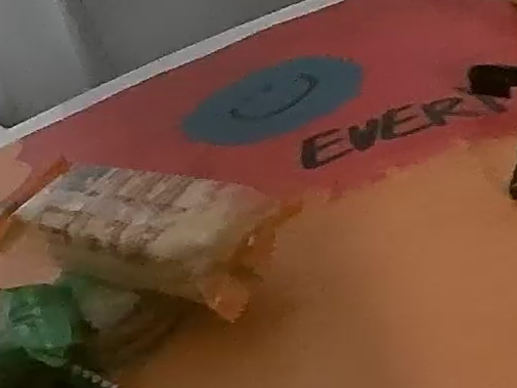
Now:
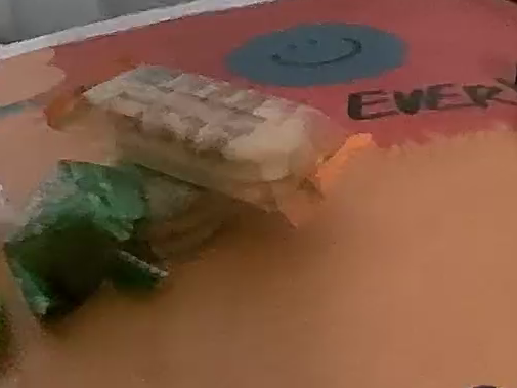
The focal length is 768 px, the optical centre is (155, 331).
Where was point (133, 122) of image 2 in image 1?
[62, 235]
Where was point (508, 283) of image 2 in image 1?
[468, 331]
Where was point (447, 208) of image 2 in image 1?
[404, 254]
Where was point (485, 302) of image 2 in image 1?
[444, 359]
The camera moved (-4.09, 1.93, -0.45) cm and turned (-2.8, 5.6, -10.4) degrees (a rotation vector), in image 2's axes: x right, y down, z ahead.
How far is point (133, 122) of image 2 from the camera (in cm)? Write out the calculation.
In image 1: (62, 235)
Lens distortion: too large to triangulate
Estimated depth ≈ 25.7 cm
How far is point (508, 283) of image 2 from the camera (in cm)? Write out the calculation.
In image 1: (468, 331)
Lens distortion: too large to triangulate
Estimated depth ≈ 22.2 cm
